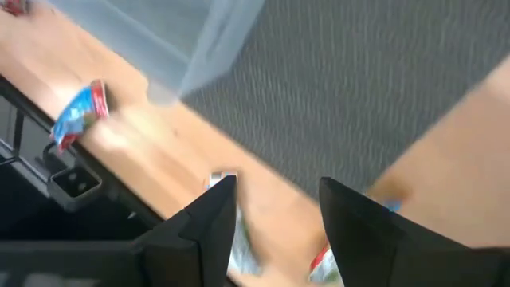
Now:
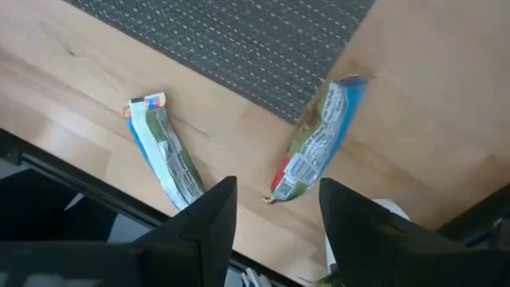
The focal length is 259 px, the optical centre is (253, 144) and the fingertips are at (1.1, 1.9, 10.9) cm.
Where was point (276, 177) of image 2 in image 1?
[317, 257]
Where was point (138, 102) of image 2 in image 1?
[216, 177]
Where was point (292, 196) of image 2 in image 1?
[327, 278]
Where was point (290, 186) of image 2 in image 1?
[326, 270]
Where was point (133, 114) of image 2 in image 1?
[210, 183]
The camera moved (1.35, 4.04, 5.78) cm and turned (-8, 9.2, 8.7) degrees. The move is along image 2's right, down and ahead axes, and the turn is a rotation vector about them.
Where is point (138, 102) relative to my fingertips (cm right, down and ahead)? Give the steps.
Same point in image 1: (216, 177)
Lens distortion: small
Corrected for the turn = (216, 177) rotated by (8, -9.2, -8.7) degrees = (176, 150)
Disparity in y = 150 - 102 = 48 px
Pixels from centre = 150 - 144 = 6 px
Depth = (focal length · move down - pixels from centre · move ahead) / disparity = (259 · 4.04 - 6 · 5.78) / 48 = (1046.36 - 34.68) / 48 = 1011.68 / 48 = 21.1 cm
Right of the camera = (x - centre x) · depth / focal length = (138 - 253) · 21.1 / 259 = -9.4 cm
Down from the camera = (y - centre y) · depth / focal length = (102 - 144) · 21.1 / 259 = -3.4 cm
From the fingertips = (right, down, depth) - fingertips = (-9.4, -3.4, 21.1) - (1.1, 1.9, 10.9) = (-10.5, -5.3, 10.2) cm
Between the fingers? no
